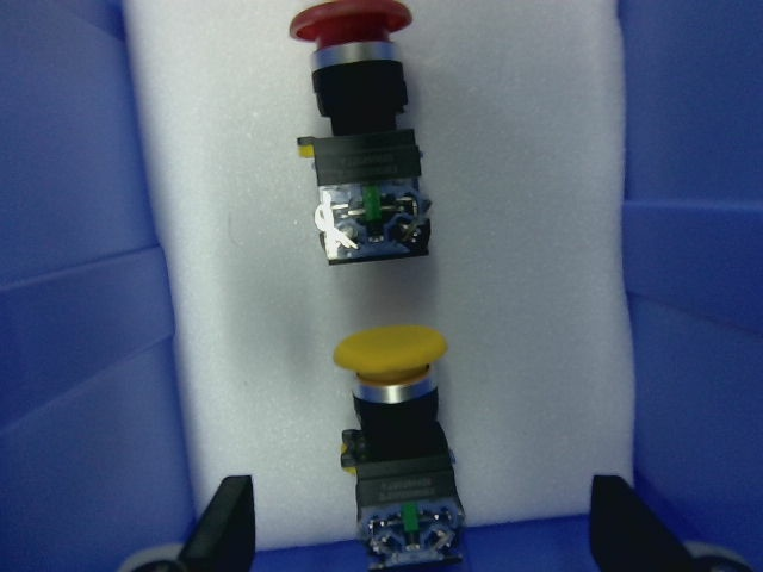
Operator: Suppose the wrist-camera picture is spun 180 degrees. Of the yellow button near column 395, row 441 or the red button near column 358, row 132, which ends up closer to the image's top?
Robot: the yellow button
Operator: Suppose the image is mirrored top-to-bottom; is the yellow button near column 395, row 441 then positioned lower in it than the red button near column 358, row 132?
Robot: no
